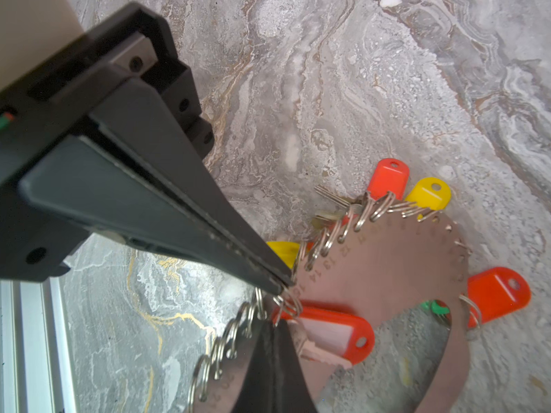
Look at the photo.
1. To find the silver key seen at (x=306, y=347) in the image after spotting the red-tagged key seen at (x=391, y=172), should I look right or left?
left
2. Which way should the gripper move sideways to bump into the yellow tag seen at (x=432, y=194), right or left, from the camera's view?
right
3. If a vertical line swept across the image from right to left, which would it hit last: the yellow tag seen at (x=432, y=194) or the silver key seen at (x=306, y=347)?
the silver key
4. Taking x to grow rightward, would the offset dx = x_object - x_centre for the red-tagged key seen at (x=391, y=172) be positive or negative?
positive
